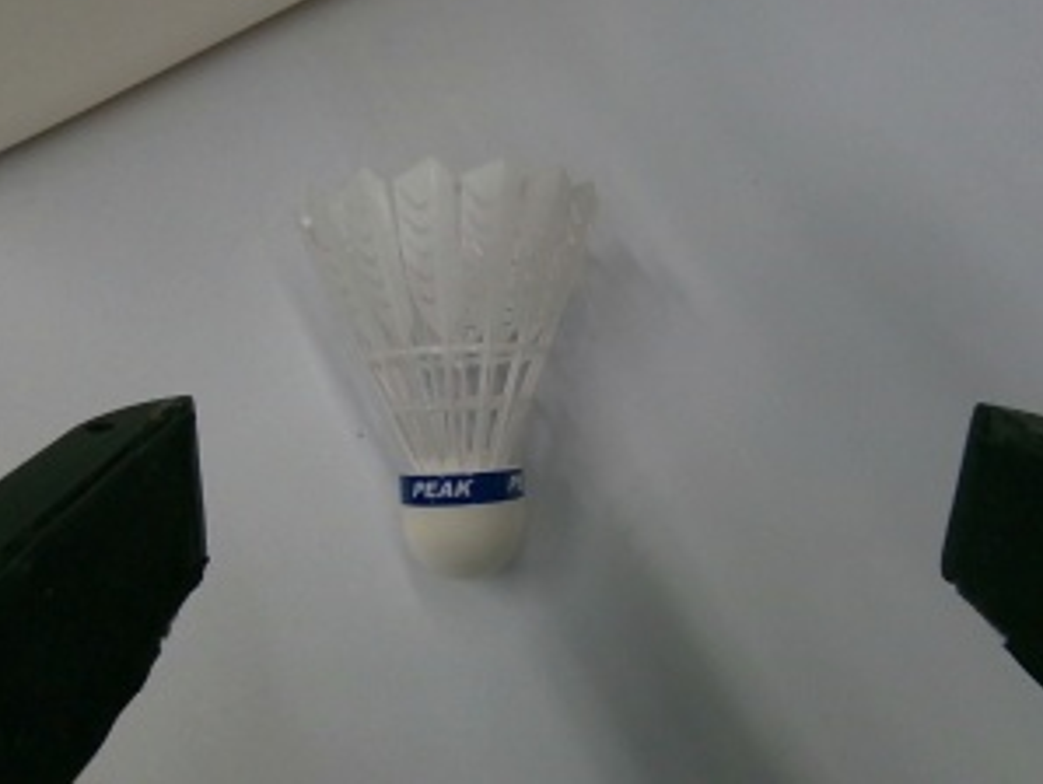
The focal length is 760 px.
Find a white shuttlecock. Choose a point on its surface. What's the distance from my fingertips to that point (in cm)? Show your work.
Where the fingertips would meet: pixel (556, 408), depth: about 11.2 cm
White shuttlecock: pixel (456, 355), depth: about 14.5 cm
Forward = object depth - fingertip depth = 14.5 - 11.2 = 3.3 cm
Right of the fingertips: about -1.6 cm
Down from the fingertips: about -0.8 cm
Total distance = sqrt(forward^2 + right^2 + down^2) = sqrt(3.3^2 + (-1.6)^2 + (-0.8)^2) = 3.8 cm
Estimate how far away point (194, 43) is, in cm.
21.0
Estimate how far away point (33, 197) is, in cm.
21.5
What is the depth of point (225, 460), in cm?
18.3
